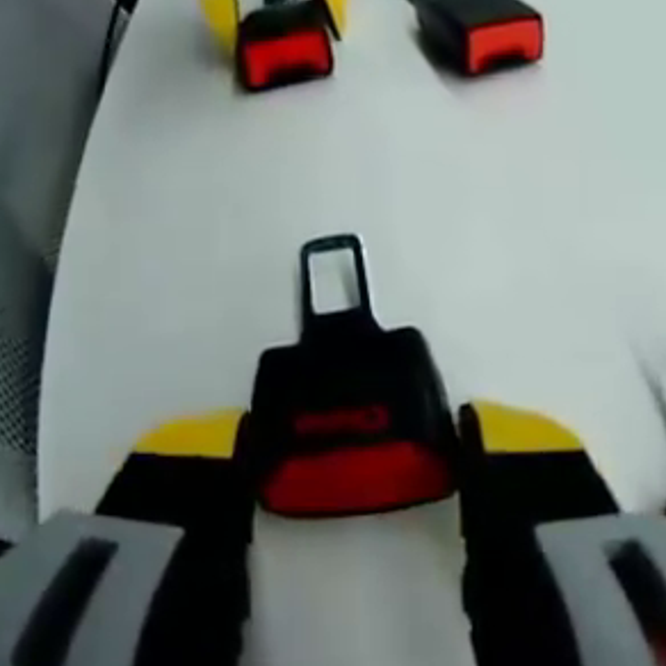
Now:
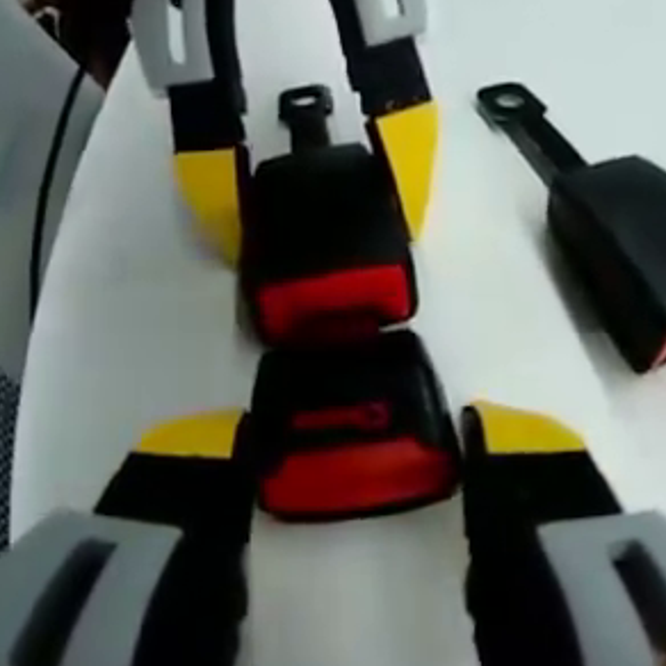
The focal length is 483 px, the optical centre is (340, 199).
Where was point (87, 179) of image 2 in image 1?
[129, 49]
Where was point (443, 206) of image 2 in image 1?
[358, 27]
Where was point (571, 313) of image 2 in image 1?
[429, 61]
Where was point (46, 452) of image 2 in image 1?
[105, 163]
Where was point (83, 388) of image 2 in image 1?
[133, 129]
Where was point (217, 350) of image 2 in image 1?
[220, 95]
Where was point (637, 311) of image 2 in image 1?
[455, 36]
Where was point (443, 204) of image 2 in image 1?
[358, 26]
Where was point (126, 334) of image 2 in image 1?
[163, 102]
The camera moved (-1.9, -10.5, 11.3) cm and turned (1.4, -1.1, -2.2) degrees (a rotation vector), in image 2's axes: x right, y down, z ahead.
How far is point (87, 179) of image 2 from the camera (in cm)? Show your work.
Match in image 1: (129, 49)
Lens distortion: too large to triangulate
Depth ≈ 23.5 cm
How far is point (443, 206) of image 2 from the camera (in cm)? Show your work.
Match in image 1: (358, 27)
Lens distortion: too large to triangulate
Depth ≈ 18.6 cm
